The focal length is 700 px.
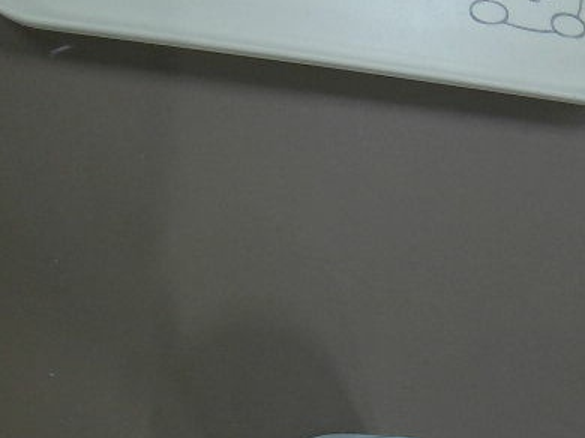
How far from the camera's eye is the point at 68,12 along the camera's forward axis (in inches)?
11.40

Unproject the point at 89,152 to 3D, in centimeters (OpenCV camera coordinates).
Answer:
(-8.1, -2.6, 28.4)

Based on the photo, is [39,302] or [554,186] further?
[554,186]

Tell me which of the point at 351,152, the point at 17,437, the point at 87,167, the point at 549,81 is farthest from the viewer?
the point at 549,81

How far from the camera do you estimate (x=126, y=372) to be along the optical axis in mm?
273

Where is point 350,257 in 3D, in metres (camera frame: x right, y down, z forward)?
(0.025, 0.016, 0.296)

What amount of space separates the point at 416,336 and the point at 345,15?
14.4cm

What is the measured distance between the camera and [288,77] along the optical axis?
0.30 meters

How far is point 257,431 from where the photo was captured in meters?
0.28

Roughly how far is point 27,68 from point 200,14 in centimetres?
7.3

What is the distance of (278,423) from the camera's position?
0.28 meters

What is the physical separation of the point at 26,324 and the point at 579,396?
0.24 m

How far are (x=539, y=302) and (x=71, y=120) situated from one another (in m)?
0.21

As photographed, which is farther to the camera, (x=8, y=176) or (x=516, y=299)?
(x=516, y=299)

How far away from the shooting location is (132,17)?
0.966ft

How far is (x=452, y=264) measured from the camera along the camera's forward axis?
0.30 meters

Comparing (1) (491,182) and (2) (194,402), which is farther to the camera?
(1) (491,182)

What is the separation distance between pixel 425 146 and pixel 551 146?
62 millimetres

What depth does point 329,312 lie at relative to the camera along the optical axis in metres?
0.29

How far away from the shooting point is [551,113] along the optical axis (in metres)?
0.32

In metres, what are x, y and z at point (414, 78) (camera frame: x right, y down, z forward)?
(0.054, -0.061, 0.307)

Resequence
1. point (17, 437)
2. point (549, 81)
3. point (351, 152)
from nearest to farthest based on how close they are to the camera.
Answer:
point (17, 437) → point (351, 152) → point (549, 81)

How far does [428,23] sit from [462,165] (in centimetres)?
6.7
